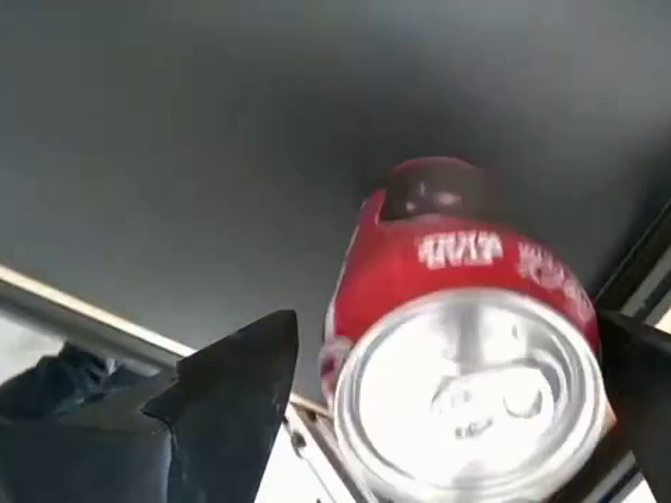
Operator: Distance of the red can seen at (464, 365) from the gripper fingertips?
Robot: 1.1in.
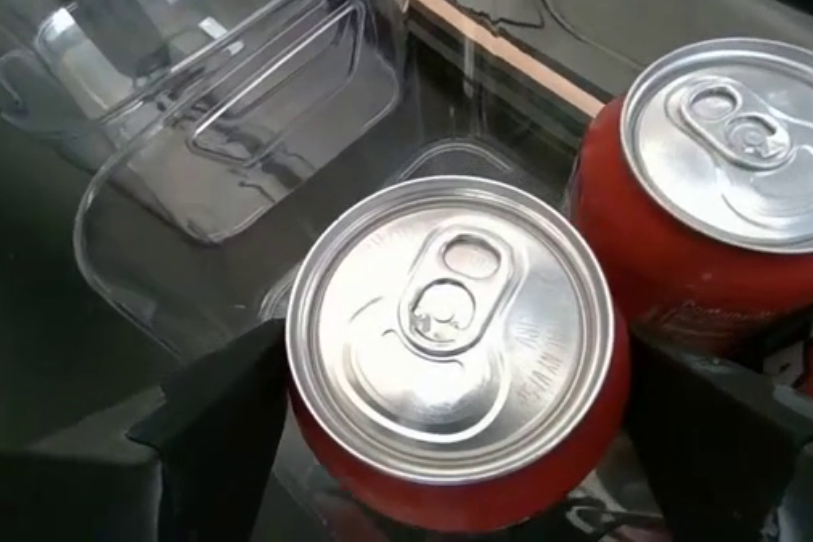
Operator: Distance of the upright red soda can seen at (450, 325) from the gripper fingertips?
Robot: 1.0in.
